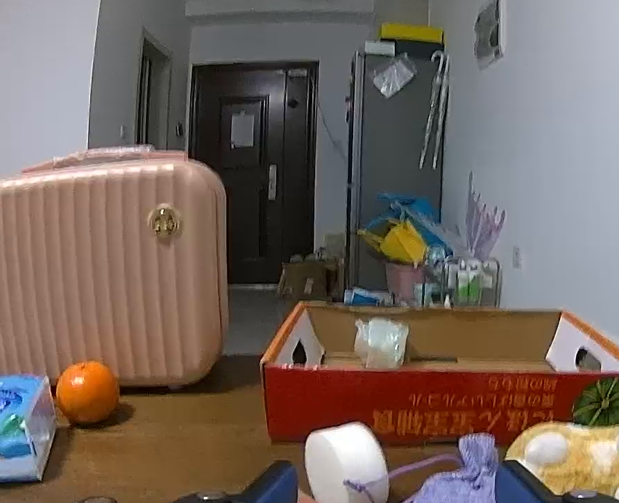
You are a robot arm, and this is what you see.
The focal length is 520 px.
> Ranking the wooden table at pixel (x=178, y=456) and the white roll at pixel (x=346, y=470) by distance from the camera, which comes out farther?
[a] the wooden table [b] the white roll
[a]
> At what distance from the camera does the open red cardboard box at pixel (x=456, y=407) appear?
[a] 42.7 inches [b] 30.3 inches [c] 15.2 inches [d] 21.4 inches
[c]
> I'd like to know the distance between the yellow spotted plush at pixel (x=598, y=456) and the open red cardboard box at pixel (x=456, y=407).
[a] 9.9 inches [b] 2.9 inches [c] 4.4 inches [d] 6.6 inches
[d]
